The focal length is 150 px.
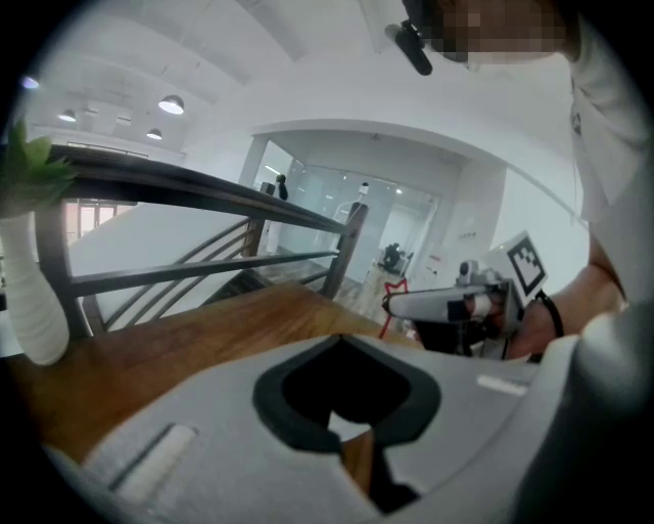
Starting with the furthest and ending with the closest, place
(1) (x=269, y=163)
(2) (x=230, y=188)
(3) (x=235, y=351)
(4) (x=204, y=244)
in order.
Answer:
(1) (x=269, y=163), (4) (x=204, y=244), (2) (x=230, y=188), (3) (x=235, y=351)

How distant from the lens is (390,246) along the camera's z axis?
5.295 m

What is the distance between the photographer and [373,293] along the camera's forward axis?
3.185 m

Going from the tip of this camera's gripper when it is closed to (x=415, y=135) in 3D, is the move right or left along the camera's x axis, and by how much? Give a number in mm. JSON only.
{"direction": "right", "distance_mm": 858}

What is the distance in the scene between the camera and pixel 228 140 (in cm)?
261.9

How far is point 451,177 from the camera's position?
8.659 ft

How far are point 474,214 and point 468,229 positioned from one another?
219 mm

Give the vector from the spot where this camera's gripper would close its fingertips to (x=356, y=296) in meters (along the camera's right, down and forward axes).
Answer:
(0.410, 0.646, 2.628)

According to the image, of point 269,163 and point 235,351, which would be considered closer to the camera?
point 235,351

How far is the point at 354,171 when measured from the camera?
3426 mm

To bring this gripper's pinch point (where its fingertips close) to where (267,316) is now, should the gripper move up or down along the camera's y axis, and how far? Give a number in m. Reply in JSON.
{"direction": "down", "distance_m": 0.099}

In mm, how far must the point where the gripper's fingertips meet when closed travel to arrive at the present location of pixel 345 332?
343

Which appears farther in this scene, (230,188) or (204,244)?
(204,244)

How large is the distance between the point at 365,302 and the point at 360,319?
7.214ft

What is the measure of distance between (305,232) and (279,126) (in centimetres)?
259.3

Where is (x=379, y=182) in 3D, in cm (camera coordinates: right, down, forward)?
(108.9, -176.8, 333.2)

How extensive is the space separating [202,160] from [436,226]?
617.3 cm

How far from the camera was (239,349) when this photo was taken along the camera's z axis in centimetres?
24.4

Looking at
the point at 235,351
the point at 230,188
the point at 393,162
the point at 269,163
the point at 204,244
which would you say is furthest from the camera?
the point at 269,163

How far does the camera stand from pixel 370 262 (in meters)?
3.535

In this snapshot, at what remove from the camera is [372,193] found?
11.228 feet

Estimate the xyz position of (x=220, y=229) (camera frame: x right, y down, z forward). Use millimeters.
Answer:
(-1467, -366, 1725)

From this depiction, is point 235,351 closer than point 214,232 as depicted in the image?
Yes

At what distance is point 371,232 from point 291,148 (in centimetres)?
292.1

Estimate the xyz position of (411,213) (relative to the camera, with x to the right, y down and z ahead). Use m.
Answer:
(2.402, -1.372, 4.356)

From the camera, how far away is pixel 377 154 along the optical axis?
314.3cm

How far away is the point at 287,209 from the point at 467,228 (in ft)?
7.494
